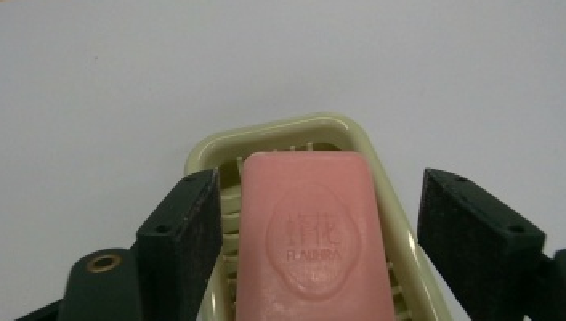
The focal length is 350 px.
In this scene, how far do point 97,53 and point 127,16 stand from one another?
0.041 metres

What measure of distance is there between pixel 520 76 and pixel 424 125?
3.22 inches

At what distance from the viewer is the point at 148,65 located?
230 millimetres

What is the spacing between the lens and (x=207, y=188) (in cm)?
8.5

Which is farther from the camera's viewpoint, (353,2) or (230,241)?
(353,2)

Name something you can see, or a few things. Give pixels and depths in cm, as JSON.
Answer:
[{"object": "dish", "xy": [416, 276], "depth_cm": 12.8}]

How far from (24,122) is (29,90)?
26mm

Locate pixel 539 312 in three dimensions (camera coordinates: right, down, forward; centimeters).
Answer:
(4.7, 2.8, 6.2)

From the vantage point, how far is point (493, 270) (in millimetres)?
67

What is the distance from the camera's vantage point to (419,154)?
192 mm

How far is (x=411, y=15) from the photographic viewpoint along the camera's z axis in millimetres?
257

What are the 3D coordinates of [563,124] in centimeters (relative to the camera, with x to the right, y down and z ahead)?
(16.6, -2.1, 20.4)

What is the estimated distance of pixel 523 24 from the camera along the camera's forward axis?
0.253 meters

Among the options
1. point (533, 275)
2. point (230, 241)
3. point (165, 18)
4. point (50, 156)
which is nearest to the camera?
point (533, 275)

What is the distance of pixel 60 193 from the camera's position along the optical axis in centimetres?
17.9

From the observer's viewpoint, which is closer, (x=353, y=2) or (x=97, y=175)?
(x=97, y=175)

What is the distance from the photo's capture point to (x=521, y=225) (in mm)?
67

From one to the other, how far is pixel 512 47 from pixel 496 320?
234mm
